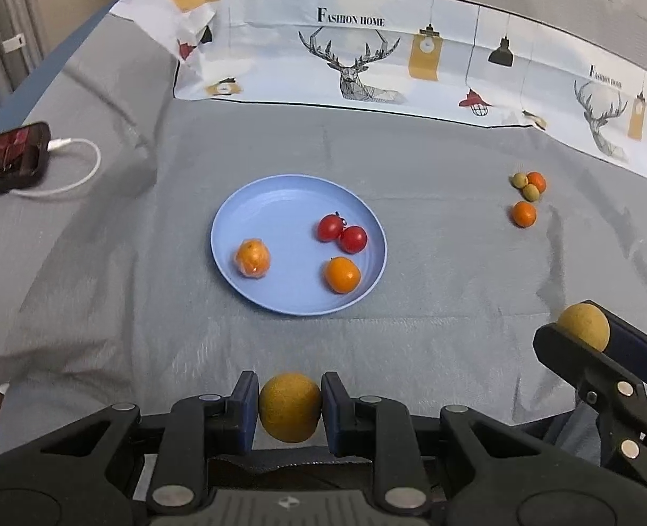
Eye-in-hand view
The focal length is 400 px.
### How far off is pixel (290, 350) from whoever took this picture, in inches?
15.0 inches

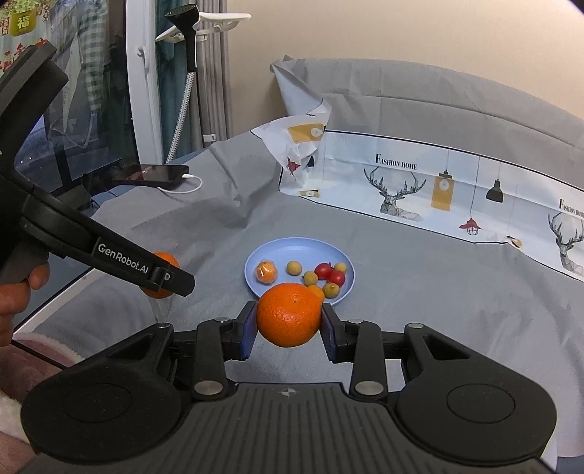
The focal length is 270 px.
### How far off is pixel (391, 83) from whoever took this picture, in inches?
25.7 inches

